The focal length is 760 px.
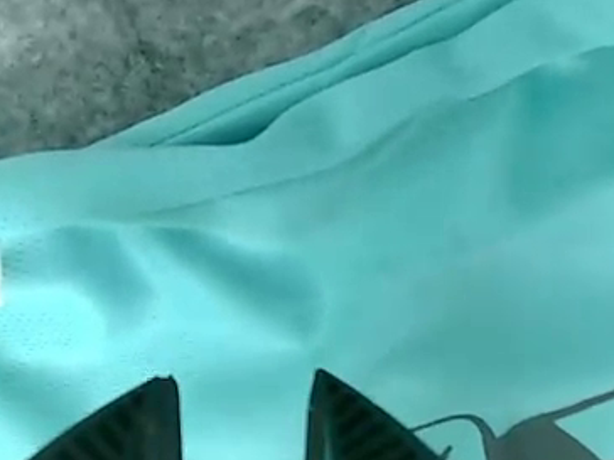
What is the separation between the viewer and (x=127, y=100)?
5.62 inches

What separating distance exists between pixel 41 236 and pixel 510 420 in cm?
11.1

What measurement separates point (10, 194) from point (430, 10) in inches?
3.08

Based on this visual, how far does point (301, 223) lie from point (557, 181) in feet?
0.164

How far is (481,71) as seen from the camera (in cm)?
13.4

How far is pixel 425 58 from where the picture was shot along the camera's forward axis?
134 millimetres

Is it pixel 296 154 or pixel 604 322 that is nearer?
pixel 296 154

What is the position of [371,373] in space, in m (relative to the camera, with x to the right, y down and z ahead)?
(0.013, 0.029, 0.156)

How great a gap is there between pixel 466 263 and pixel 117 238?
0.066 metres

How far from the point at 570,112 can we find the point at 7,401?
4.87 inches

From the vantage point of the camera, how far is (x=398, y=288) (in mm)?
149

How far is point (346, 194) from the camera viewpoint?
138 mm

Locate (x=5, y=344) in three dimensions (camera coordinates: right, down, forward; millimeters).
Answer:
(-61, 23, 148)

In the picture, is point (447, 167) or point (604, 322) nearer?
point (447, 167)

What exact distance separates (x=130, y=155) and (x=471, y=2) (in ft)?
0.211

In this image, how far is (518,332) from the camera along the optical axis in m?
0.163

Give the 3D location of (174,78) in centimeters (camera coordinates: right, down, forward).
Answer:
(-2.5, -2.8, 14.2)

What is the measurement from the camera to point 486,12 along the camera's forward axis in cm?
13.7

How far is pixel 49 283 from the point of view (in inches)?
5.13

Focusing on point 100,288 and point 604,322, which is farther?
point 604,322

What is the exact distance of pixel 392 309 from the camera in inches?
5.93
